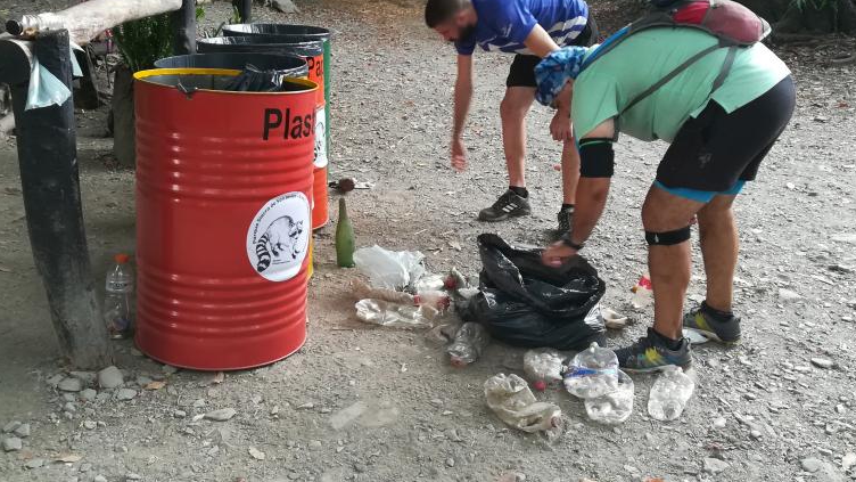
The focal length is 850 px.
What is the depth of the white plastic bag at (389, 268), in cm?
419.1
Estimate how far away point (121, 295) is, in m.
3.672
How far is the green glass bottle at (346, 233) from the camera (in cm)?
434.0
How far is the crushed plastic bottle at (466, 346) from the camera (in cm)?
352.1
